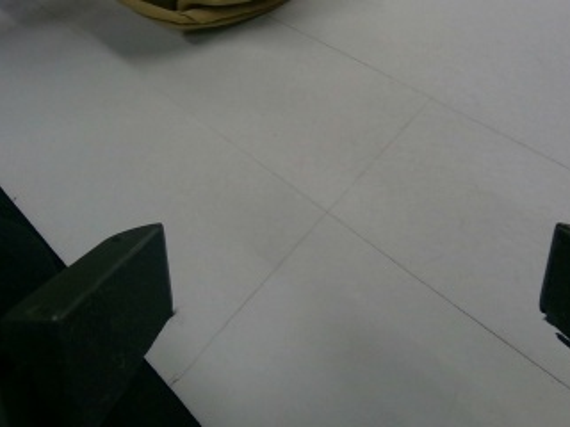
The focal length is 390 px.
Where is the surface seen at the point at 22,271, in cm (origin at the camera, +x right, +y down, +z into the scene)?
(-13.9, 3.1, 21.7)

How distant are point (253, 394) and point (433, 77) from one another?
19.7cm

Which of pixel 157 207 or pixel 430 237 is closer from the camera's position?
pixel 430 237

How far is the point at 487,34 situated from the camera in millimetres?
230

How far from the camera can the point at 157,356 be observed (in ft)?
0.601

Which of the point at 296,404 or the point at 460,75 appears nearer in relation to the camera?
the point at 296,404

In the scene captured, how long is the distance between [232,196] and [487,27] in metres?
0.190

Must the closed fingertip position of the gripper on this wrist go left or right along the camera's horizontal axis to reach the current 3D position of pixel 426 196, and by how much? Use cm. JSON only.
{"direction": "right", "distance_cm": 5.3}

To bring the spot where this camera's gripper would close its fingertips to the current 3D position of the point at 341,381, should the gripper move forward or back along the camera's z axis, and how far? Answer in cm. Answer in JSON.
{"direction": "forward", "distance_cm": 5.1}

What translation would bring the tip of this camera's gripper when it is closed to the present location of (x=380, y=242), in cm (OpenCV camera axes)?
(2.8, 0.8, 7.4)

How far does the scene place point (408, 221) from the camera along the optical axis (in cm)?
18.7

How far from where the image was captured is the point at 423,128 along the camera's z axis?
209mm

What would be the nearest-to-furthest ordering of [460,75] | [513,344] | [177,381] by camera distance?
[513,344], [177,381], [460,75]

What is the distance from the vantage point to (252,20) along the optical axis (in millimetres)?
275

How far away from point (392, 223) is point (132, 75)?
203 millimetres

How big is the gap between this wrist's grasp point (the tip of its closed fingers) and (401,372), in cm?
8.3

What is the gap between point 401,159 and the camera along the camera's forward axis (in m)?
0.203

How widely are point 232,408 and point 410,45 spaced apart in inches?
8.90

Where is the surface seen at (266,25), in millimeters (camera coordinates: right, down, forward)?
(-13, -130, 269)

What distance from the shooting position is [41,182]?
0.801 feet

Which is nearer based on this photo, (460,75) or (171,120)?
(460,75)

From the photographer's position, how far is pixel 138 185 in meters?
0.230

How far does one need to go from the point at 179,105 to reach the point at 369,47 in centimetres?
12.7

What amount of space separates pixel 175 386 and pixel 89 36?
26.2 cm

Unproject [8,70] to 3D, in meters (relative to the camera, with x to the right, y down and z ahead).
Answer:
(-0.201, -0.105, 0.298)

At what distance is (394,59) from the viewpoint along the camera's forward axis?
235 millimetres

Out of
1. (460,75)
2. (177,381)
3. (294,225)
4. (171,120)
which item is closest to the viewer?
(177,381)
